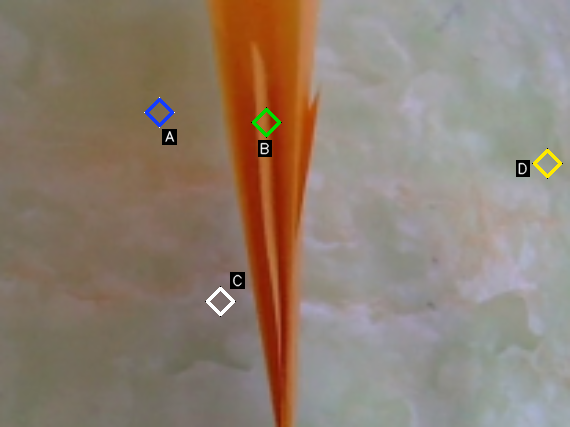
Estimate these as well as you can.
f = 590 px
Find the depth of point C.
Approx. 186 millimetres
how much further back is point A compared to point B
Approx. 97 millimetres
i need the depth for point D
Approx. 305 millimetres
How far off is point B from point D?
Approx. 257 millimetres
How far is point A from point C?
Approx. 63 millimetres
